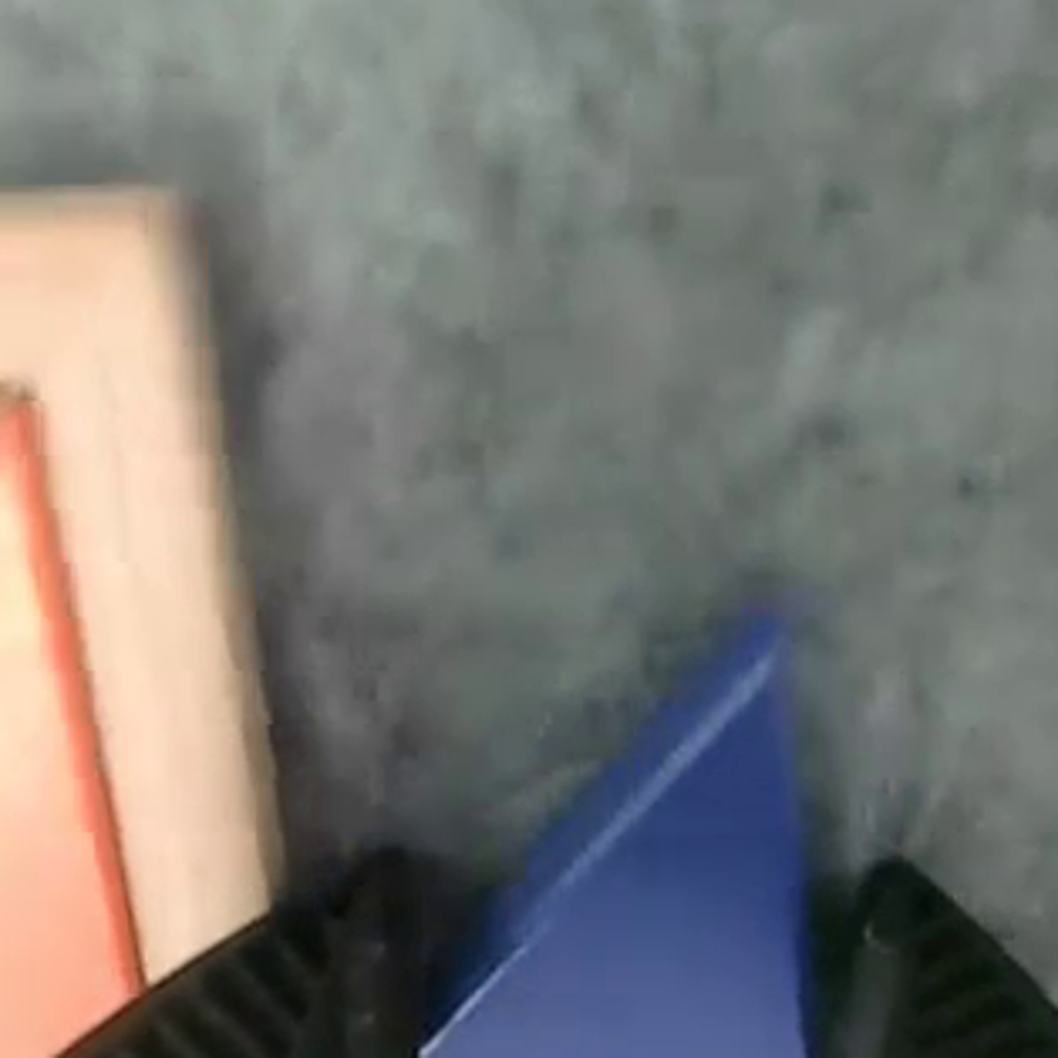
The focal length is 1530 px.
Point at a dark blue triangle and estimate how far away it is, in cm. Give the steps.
Pixel: (618, 1049)
Endpoints: (447, 991), (800, 973)
Apparent size = sqrt((800 - 447)**2 + (991 - 973)**2) = 353 px
Physical size ~ 2.7 cm
Depth = focal length * physical size / apparent size = 1530 * 2.7 / 353 = 11.7 cm
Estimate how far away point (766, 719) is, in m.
0.106
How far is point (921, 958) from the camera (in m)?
0.107
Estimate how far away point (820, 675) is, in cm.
10.9
